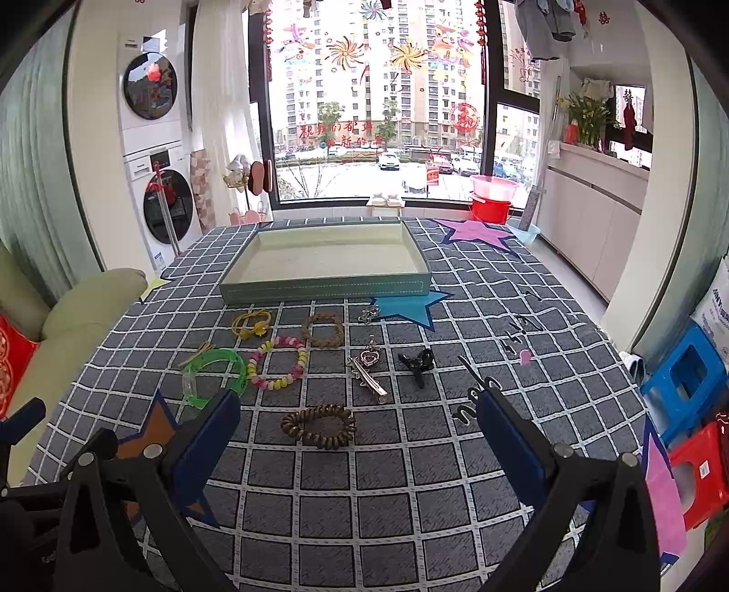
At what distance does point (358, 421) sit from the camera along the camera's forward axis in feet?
0.752

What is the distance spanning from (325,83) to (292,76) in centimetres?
27.4

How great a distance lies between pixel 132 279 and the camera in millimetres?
606

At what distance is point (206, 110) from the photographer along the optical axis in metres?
1.499

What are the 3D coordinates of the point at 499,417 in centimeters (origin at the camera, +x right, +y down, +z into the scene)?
(5.0, 3.8, 8.5)

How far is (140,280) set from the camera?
0.622 metres

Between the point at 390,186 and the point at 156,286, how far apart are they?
2.026m

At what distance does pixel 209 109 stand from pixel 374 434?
2.370m

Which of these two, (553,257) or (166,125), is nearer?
(166,125)

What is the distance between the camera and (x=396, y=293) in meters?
0.373

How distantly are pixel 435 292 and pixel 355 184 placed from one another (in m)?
2.001

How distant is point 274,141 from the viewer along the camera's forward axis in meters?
1.888

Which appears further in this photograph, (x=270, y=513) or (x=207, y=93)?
(x=207, y=93)

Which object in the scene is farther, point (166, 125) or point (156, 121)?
point (166, 125)

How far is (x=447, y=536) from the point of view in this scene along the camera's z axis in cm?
14.2

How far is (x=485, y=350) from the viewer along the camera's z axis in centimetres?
29.0

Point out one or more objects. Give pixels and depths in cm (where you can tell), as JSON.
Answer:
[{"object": "coloured bead bracelet", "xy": [276, 368]}, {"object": "silver heart clip", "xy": [363, 375], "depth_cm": 26.3}, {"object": "yellow hair tie", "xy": [252, 322]}, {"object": "braided brown bracelet", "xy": [322, 329]}, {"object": "empty teal tray", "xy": [323, 286], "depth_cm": 36.1}, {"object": "brown coil hair tie", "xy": [318, 426]}]

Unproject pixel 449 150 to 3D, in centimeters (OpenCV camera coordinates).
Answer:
(72.7, -127.1, 186.7)
